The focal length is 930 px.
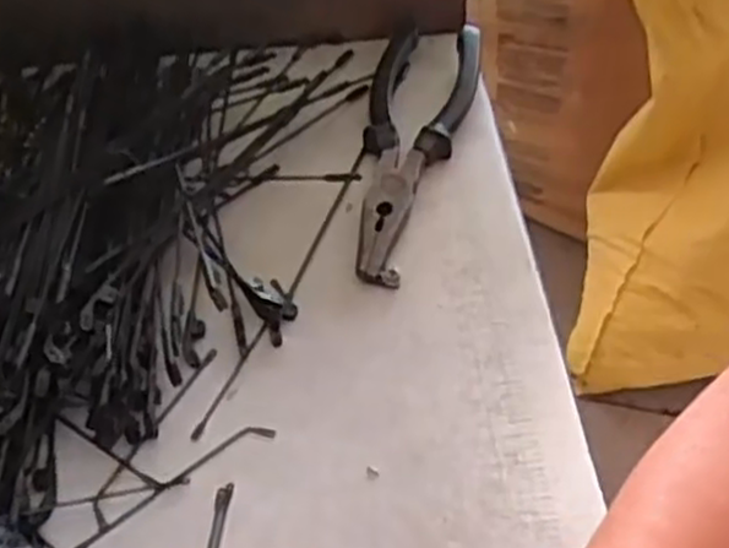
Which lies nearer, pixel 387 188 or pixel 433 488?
pixel 433 488

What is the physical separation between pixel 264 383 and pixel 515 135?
37.45 inches

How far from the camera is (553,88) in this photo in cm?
121.9

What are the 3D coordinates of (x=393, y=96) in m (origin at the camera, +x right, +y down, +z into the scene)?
(0.016, -0.095, 0.497)

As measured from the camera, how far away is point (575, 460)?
0.363 metres

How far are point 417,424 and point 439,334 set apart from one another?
4.6cm

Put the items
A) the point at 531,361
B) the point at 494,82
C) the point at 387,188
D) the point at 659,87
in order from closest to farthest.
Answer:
the point at 531,361 → the point at 387,188 → the point at 659,87 → the point at 494,82

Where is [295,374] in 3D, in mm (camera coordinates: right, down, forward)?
(-28, 42, 395)

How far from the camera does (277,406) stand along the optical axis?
38.5 cm

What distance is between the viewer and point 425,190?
0.464 m

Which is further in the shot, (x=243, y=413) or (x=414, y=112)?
(x=414, y=112)

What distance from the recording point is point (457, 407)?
0.380 meters

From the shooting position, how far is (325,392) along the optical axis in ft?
1.278

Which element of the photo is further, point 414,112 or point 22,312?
point 414,112

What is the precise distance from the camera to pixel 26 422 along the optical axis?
0.357 meters

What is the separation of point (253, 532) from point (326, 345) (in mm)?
90

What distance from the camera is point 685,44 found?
974mm

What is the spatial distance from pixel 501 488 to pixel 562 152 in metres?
1.001

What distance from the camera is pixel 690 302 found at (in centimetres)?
112.4

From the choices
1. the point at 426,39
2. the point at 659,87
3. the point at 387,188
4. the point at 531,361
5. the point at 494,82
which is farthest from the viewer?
the point at 494,82

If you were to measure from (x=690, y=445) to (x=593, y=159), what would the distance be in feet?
3.465

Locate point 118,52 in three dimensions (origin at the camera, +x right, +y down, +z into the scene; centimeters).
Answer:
(-14.0, -12.7, 53.8)
